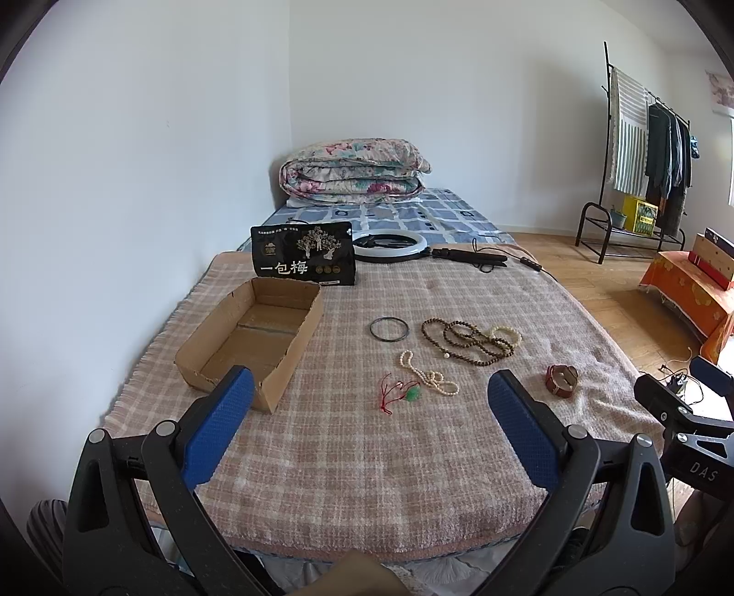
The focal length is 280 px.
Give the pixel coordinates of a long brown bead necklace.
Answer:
[468, 342]

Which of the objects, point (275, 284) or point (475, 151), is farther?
point (475, 151)

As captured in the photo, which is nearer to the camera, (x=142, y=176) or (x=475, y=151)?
(x=142, y=176)

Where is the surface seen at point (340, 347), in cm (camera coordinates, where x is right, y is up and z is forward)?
(-4.6, -9.8, 46.6)

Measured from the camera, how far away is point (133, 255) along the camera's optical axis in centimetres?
41.5

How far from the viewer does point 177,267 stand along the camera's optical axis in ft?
1.89

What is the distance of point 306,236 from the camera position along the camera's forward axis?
0.60m

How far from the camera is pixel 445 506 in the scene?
0.755 ft

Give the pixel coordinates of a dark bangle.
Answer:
[389, 329]

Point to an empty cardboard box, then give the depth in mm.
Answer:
(250, 342), 465 mm

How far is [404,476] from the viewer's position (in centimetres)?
27.1

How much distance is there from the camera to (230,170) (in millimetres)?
836

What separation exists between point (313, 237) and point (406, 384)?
0.37 meters

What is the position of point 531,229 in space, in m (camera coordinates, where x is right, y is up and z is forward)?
(1.295, 0.474, 1.934)

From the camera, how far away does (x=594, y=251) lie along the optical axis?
155.9 centimetres

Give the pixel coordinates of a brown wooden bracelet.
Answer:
[562,381]

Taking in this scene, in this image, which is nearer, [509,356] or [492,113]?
[509,356]

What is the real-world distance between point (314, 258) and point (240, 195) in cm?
55.5

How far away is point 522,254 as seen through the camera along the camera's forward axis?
79.3cm

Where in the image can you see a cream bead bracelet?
[507,333]

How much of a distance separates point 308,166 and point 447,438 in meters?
1.27

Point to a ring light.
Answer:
[390,246]

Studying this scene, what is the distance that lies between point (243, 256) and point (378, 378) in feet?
1.91
